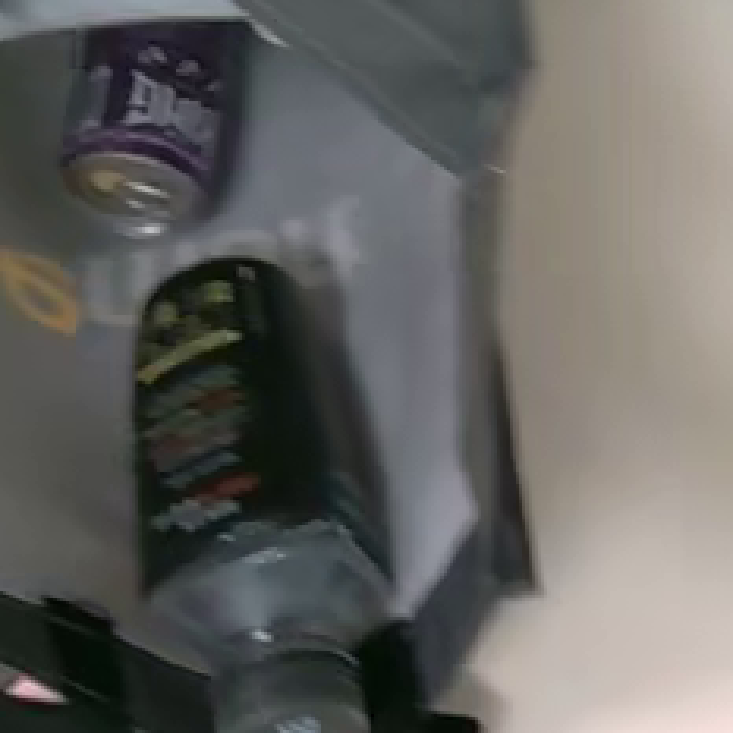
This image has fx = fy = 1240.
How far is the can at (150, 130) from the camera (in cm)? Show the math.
Physical size ≈ 6.4 cm
Edge pixels: (64, 130), (240, 130)
Size in the image = 240 − 64 = 176 px
Distance from the camera = focal length × physical size / size in the image = 1240 × 6.4 / 176 = 45.1 cm
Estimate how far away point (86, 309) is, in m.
0.436
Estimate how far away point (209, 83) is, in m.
0.458
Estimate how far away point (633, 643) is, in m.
0.407
